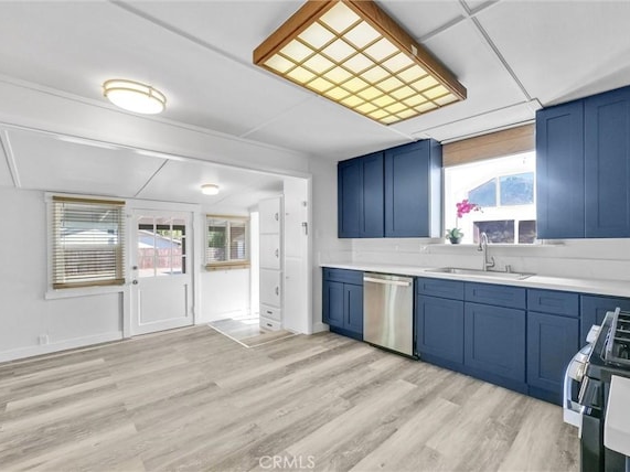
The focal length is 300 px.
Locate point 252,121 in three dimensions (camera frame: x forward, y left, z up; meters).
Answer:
(2.80, 0.57, 1.06)

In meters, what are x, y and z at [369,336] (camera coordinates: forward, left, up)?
(3.52, -0.66, -1.20)

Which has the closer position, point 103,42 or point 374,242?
point 103,42

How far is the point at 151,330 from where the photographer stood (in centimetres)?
443

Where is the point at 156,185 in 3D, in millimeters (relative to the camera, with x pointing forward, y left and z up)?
(3974, 2045, 652)

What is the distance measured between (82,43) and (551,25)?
2520mm

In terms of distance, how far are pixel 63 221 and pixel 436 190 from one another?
454cm

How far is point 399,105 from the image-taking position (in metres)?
2.38

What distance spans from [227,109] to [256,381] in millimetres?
2392

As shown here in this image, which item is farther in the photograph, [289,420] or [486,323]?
[486,323]

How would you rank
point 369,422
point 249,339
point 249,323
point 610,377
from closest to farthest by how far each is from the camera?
point 610,377
point 369,422
point 249,339
point 249,323

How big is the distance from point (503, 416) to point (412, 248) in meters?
2.08

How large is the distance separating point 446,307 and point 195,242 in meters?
3.88

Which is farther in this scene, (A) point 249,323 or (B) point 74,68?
(A) point 249,323

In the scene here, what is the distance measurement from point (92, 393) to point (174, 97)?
254 centimetres

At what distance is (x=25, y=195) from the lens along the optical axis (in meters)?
3.63

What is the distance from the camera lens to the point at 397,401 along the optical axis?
2299 millimetres

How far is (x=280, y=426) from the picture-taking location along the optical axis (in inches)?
81.0

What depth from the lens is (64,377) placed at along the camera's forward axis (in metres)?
2.96

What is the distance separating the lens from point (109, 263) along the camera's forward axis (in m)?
4.13

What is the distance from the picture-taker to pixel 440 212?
11.4 ft

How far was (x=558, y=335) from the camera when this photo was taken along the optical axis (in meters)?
2.12

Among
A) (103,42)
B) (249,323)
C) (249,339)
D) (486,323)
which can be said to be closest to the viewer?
(103,42)
